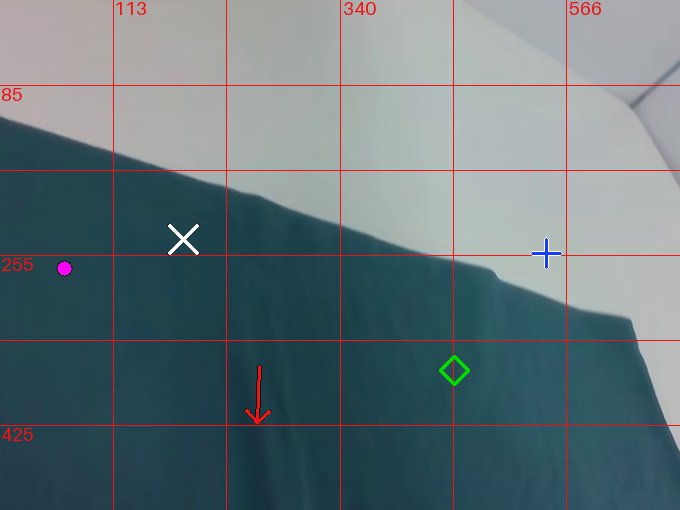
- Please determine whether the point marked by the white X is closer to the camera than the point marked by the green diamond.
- yes
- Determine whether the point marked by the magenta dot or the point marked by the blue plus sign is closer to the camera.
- The point marked by the magenta dot is in front.
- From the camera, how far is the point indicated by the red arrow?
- Approximately 33.8 centimetres.
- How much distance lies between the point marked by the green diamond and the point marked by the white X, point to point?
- Around 18.0 centimetres, point to point.
